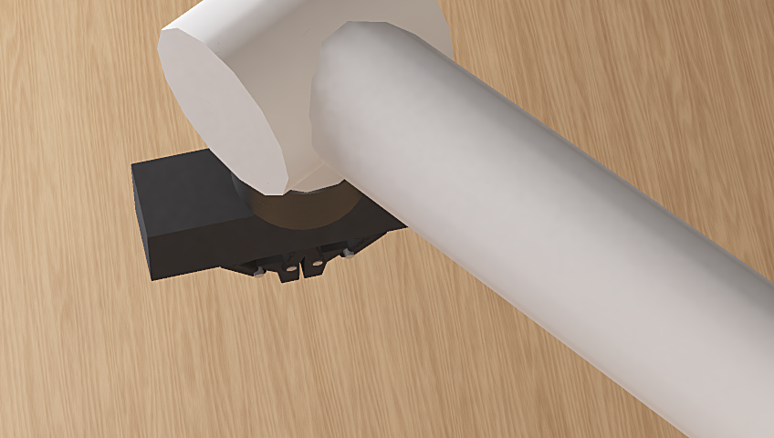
Q: Next: point (69, 185) or point (740, 271), which is closer to the camera? Return JSON.
A: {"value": "point (740, 271)"}
Q: Judging by depth only, is point (19, 341) nearer to the viewer than point (533, 242)? Return JSON.
A: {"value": false}
Q: Point (463, 41): more than 1 m from the lens or not? Return JSON.
A: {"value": true}
Q: how far away is point (323, 74) from the camera in this shot
Report lengths in meters. Return JSON.
A: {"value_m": 1.034}
Q: Say the depth of point (459, 128). Report lengths in meters. Return JSON.
A: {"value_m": 1.002}
